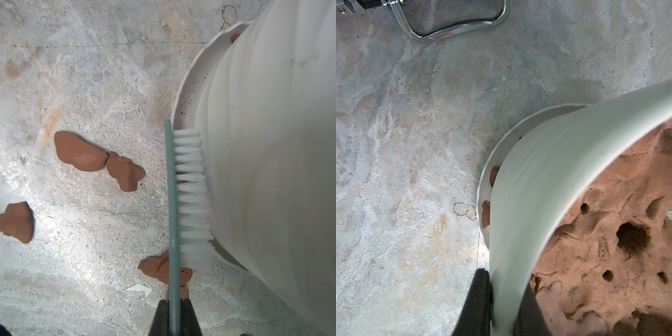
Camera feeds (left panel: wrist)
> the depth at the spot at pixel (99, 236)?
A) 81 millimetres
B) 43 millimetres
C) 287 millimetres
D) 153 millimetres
D
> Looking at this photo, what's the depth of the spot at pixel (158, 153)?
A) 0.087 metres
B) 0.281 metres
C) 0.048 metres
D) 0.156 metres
D
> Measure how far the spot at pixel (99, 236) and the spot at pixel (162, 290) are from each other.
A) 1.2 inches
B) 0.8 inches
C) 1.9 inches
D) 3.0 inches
D
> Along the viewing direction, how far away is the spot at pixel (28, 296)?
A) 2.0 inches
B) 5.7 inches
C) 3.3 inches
B
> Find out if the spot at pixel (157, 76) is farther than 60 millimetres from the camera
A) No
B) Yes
B
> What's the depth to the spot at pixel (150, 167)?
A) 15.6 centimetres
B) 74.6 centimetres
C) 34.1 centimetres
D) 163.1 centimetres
A
